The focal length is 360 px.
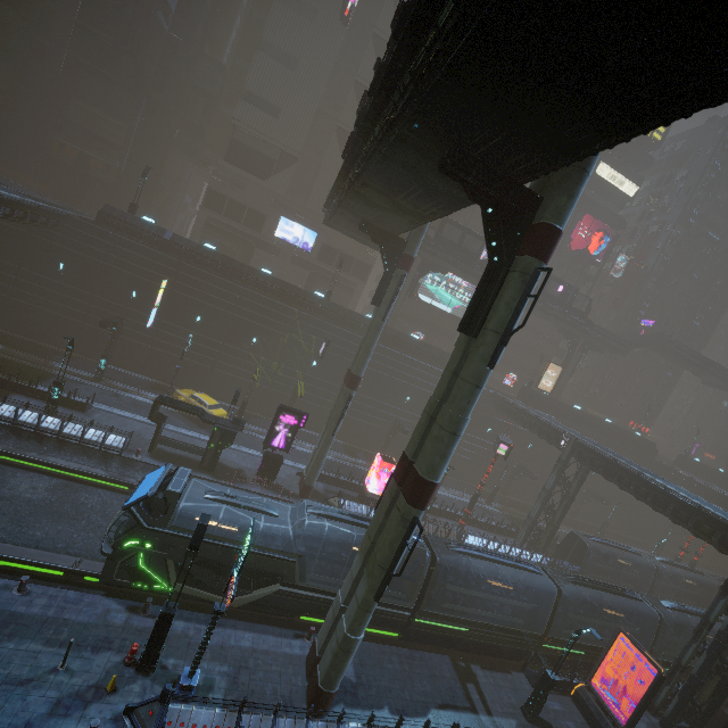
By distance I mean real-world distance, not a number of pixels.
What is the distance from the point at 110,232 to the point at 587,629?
43.9 m

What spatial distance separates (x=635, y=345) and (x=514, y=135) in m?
50.3

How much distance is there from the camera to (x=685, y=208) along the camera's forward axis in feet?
180

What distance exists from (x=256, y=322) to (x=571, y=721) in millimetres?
36197

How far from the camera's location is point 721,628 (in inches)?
773

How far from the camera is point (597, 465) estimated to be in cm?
2898

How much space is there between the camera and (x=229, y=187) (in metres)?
47.2

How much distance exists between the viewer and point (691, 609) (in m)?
24.2

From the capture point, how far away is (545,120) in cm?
838

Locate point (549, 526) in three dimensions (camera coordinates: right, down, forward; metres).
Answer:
(17.50, 15.25, 34.25)

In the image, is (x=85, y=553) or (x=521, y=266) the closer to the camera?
(x=521, y=266)

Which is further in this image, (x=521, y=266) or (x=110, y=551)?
(x=110, y=551)

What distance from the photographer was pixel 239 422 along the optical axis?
25766mm

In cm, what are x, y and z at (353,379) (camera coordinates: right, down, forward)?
(-77, 109, 2581)

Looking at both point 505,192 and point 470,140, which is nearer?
point 470,140

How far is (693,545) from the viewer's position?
189 ft

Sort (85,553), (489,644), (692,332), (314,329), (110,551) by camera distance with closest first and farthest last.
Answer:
1. (110,551)
2. (85,553)
3. (489,644)
4. (314,329)
5. (692,332)

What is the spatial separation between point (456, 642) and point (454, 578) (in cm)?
301

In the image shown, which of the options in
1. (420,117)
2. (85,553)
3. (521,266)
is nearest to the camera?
(420,117)

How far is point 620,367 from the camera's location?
2400 inches

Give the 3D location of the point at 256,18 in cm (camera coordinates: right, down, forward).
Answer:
(-1368, -4392, 4631)

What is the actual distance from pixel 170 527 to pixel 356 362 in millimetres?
15081

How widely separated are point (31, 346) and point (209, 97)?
37.4 meters
